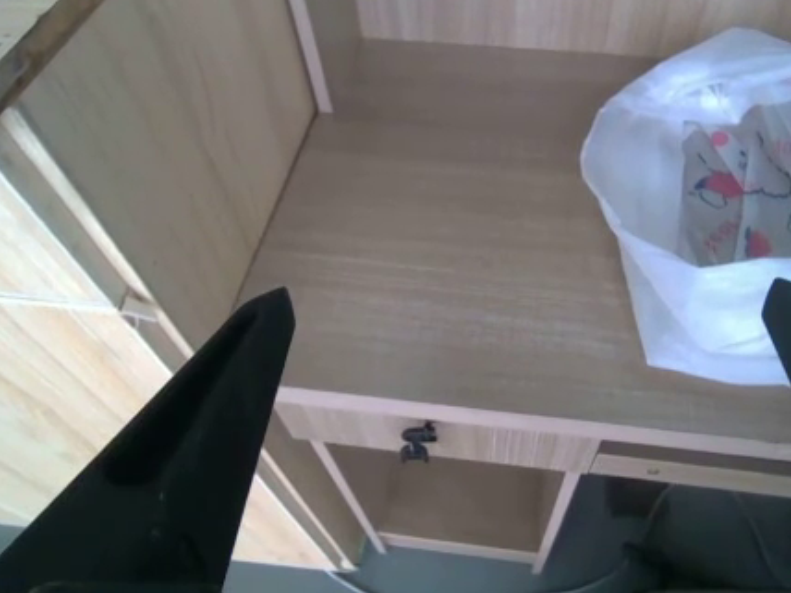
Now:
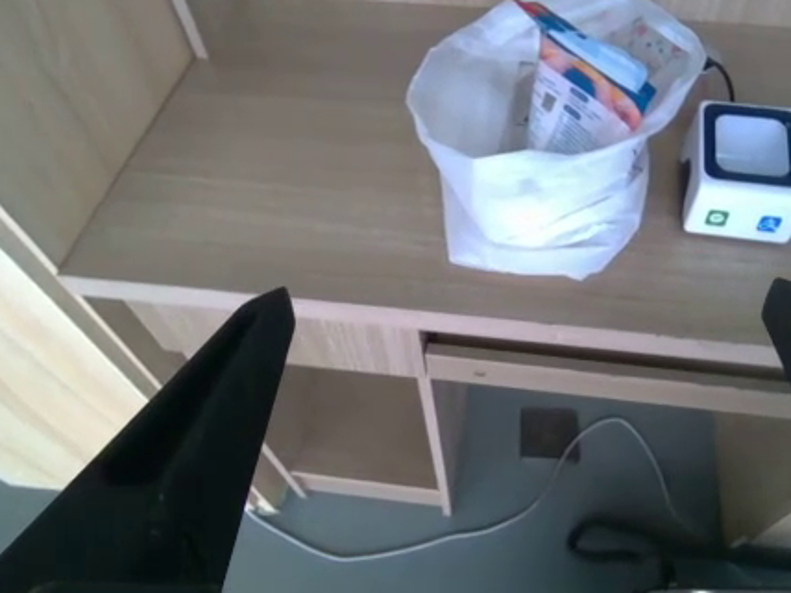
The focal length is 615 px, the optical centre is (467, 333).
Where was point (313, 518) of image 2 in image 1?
[394, 576]
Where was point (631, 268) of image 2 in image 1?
out of view
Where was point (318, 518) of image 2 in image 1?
[400, 576]
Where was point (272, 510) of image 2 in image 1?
[352, 568]
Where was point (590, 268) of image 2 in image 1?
out of view
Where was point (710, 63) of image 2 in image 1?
out of view
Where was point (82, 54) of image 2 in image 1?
[233, 128]
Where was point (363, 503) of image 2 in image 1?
[447, 560]
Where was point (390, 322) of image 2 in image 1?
[579, 432]
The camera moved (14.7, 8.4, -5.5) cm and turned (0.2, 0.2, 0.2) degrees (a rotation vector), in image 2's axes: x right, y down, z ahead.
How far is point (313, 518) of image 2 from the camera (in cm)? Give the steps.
Match in image 1: (394, 576)
Lens distortion: small
Corrected for the turn = (394, 576) rotated by (-0.2, -0.2, -0.2) degrees = (393, 579)
Parallax in x = 393 - 313 = 80 px
Pixels from centre = 393 - 467 = -74 px
Depth = (focal length · move right - pixels from centre · move ahead) / parallax = (615 · 14.7 - (-74) · (-5.5)) / 80 = (9040.5 - 407) / 80 = 8633.5 / 80 = 107.9 cm
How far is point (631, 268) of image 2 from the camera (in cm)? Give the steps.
Match in image 1: out of view, so can't triangulate
Depth by eye ≈ 51.0 cm
